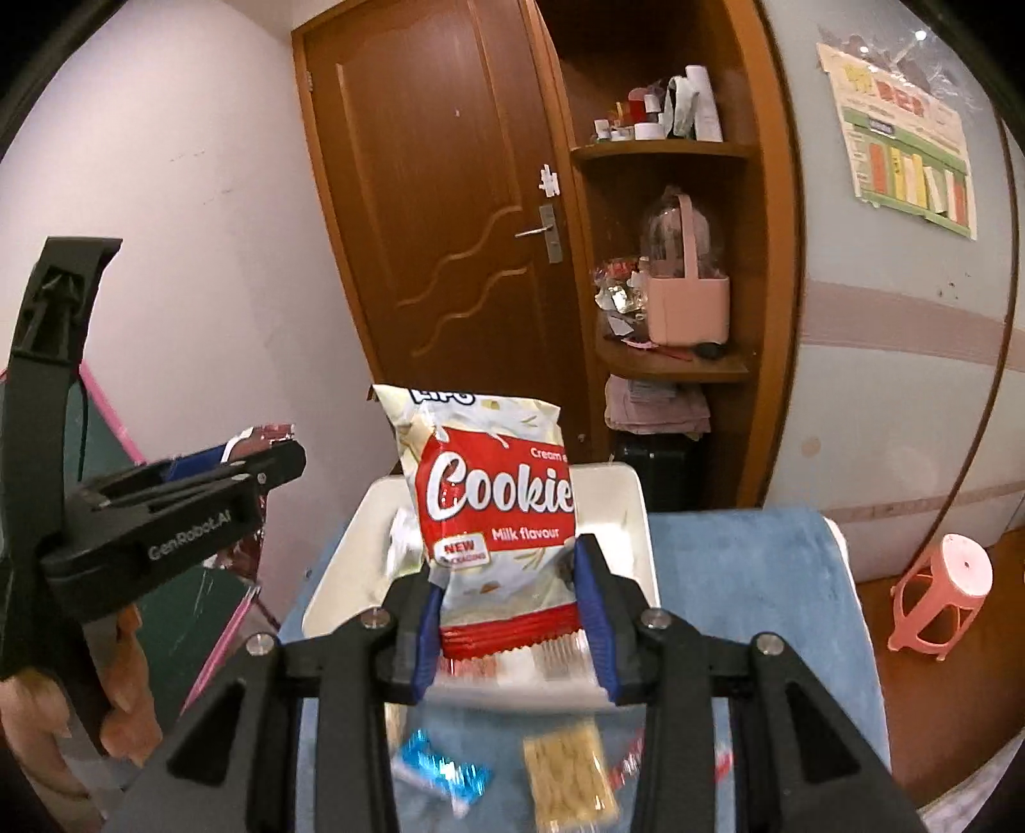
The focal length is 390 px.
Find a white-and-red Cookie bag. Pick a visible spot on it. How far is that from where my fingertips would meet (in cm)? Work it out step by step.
Where the fingertips would meet: at (516, 549), depth ≈ 12.9 cm
White-and-red Cookie bag: at (485, 466), depth ≈ 10.4 cm
Forward = object depth - fingertip depth = 10.4 - 12.9 = -2.5 cm
Right of the fingertips ≈ -0.8 cm
Down from the fingertips ≈ -3.0 cm
Straight-line distance = √(forward² + right² + down²) = √((-2.5)² + (-0.8)² + (-3.0)²) = 4.0 cm
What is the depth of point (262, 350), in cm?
98.1
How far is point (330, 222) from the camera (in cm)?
117.6
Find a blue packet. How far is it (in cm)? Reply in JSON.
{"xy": [418, 764], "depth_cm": 23.8}
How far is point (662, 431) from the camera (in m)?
0.968
